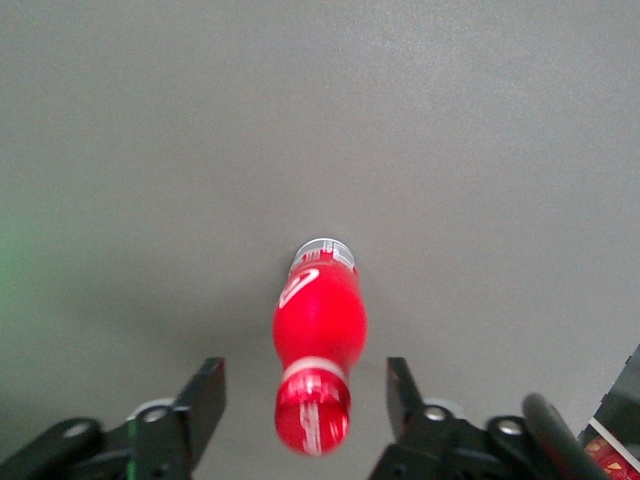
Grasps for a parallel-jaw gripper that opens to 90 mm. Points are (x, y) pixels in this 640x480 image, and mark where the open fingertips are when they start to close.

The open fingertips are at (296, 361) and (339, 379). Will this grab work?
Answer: No

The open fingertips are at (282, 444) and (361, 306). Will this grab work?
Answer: Yes

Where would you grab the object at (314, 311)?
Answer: [[250, 329], [394, 382]]

